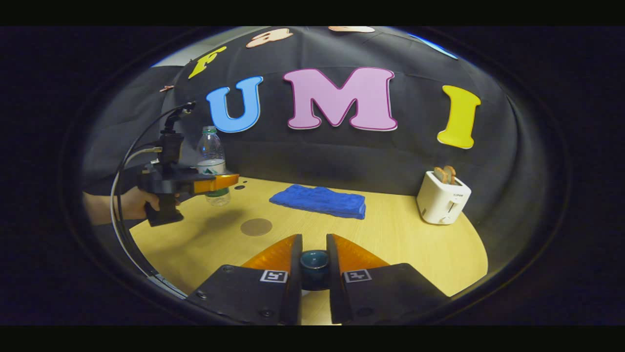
> the depth at the spot at 428,180 in millimetres?
approximately 460 millimeters
> I'd like the distance from the camera to the spot at 268,159. (Unit: millimetres)
approximately 652 millimeters
> Report the depth value at the spot at 424,265. (Unit: millimetres)
approximately 254 millimeters
> Distance from the spot at 346,98 to the spot at 258,279 in millimetres?
approximately 555 millimeters
> What's the range from the camera to the spot at 258,279 in millimetres?
approximately 61 millimeters
